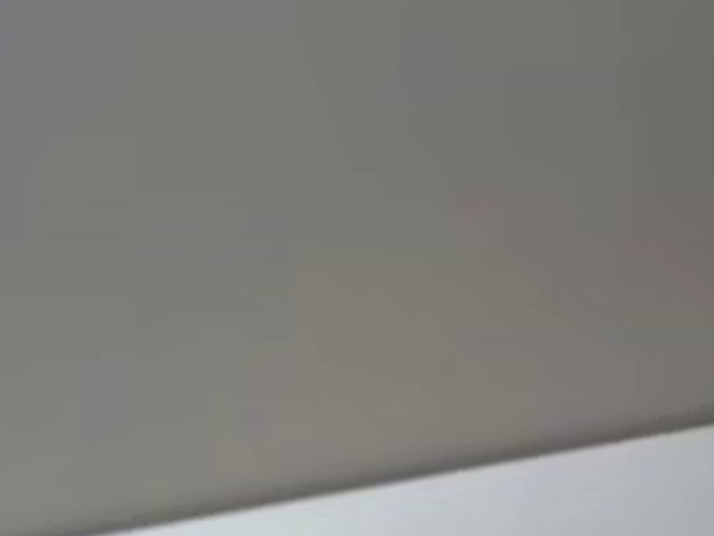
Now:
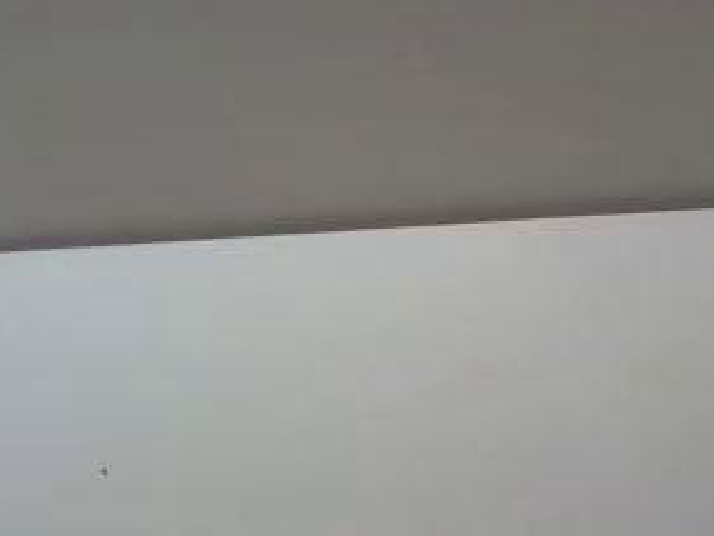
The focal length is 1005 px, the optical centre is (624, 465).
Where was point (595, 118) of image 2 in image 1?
[457, 388]
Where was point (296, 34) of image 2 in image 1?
[187, 354]
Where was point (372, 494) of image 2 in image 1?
out of view
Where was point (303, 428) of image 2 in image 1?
out of view
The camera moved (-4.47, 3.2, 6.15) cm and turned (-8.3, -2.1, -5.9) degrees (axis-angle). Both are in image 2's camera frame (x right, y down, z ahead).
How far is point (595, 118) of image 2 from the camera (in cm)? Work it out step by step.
In image 1: (457, 388)
Lens distortion: small
Without the rotation = (457, 388) rotated by (8.3, 2.1, 5.9) degrees = (508, 225)
Parallax in y = 225 - 118 = 107 px
Pixels from centre = 225 - 465 = -240 px
Depth = (focal length · move down - pixels from centre · move ahead) / parallax = (1005 · 3.2 - (-240) · 6.15) / 107 = (3216 - (-1476)) / 107 = 4692 / 107 = 43.9 cm
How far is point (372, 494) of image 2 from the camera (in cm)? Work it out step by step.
In image 1: out of view, so can't triangulate
Estimated depth ≈ 32.8 cm
